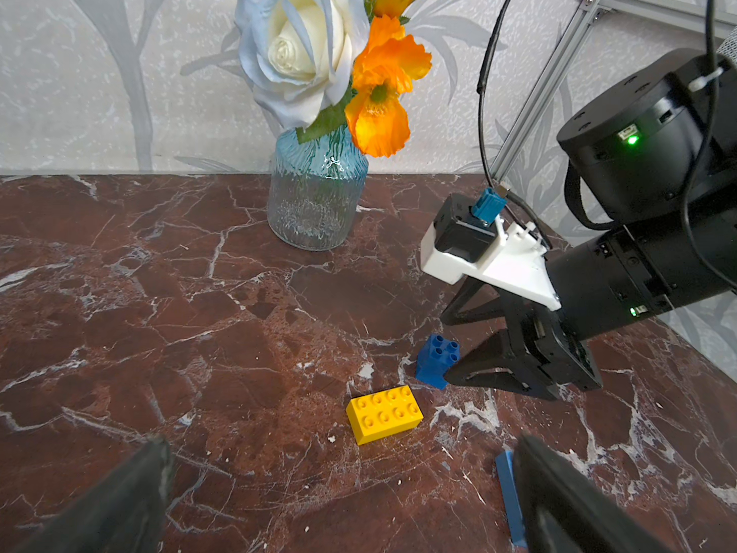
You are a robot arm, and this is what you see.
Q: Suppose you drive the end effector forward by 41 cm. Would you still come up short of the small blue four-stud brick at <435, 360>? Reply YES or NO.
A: NO
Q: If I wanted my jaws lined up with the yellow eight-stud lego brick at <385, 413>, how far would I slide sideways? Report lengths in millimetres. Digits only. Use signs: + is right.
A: +39
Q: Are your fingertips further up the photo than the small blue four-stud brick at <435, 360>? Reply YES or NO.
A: NO
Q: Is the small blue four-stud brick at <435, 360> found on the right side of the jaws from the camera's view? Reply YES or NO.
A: YES
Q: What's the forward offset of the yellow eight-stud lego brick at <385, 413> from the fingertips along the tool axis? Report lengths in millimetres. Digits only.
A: 154
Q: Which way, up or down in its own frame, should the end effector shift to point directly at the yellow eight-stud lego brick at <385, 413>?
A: down
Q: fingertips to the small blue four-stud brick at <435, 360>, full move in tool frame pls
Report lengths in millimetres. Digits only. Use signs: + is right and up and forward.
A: [+95, -153, +203]
